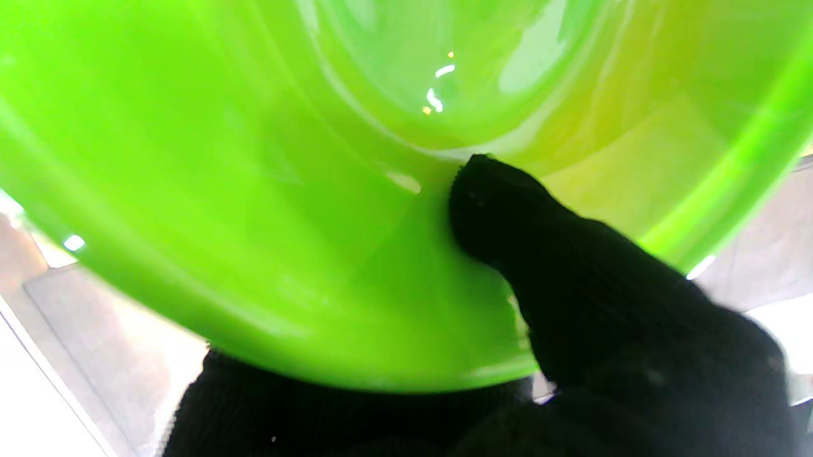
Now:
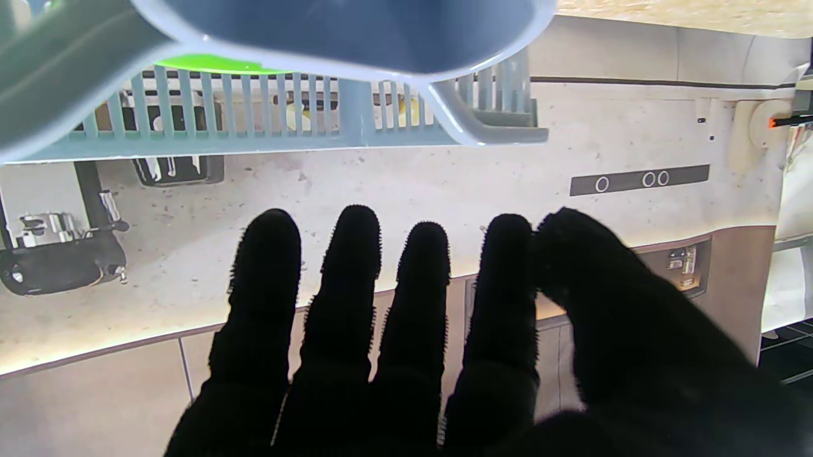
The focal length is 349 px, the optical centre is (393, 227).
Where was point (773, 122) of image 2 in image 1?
out of view
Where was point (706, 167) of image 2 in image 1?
out of view
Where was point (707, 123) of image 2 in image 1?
out of view
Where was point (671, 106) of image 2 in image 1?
out of view
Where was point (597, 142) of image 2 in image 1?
out of view
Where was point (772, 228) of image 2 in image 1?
out of view
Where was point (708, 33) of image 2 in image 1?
out of view
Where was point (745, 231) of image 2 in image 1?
out of view
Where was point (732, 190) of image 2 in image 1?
out of view
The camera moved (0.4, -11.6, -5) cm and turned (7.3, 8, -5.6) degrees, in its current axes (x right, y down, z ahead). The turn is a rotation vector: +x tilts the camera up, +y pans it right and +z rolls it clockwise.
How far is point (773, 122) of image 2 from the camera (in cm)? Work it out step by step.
Match in image 1: out of view, so can't triangulate
Depth ~ 81.1 cm
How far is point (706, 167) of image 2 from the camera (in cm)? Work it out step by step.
Match in image 1: out of view, so can't triangulate
Depth ~ 78.4 cm
